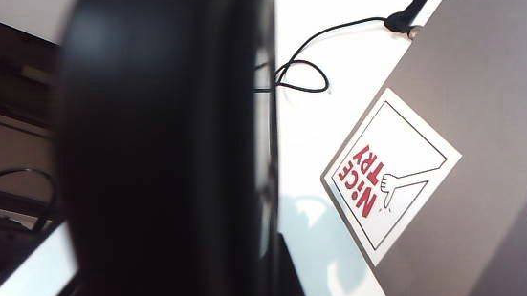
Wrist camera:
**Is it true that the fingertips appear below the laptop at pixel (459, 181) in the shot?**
Yes.

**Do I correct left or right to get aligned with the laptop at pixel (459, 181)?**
Right.

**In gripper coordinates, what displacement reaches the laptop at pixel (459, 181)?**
101 mm to the right, then 97 mm down, then 124 mm forward.

